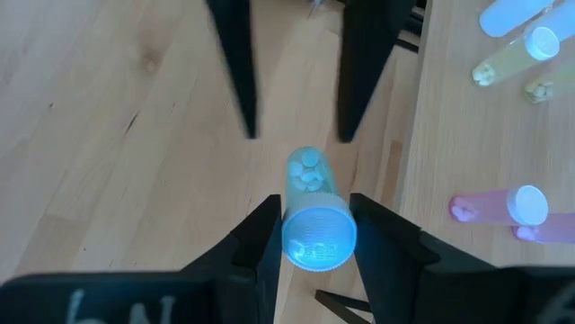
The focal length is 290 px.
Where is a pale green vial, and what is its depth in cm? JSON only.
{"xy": [508, 63], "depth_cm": 25.6}
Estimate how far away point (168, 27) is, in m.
0.39
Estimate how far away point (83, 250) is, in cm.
31.2
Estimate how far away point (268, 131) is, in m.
0.39
